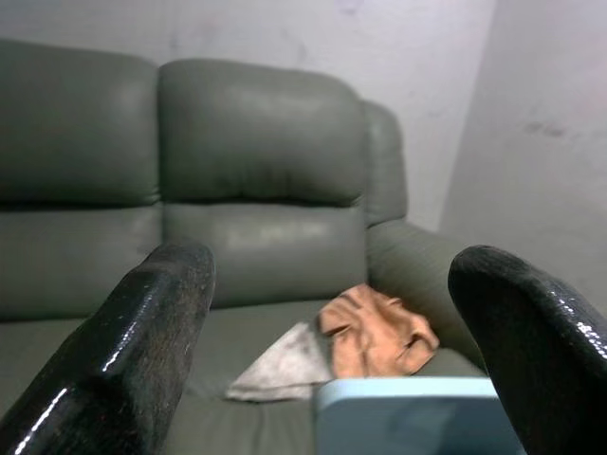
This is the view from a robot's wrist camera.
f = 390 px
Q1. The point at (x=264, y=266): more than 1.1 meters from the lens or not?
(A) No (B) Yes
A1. A

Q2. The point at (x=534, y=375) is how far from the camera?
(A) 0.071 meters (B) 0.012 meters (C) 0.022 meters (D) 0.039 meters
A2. A

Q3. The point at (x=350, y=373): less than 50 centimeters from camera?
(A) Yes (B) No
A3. B

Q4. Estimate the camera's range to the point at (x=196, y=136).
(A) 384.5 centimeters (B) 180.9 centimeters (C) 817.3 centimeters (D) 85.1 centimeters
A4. D

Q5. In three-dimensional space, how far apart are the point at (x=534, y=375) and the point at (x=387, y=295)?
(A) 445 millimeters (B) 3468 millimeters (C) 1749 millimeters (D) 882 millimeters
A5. D

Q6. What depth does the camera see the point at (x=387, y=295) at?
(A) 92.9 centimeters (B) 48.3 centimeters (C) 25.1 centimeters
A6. A

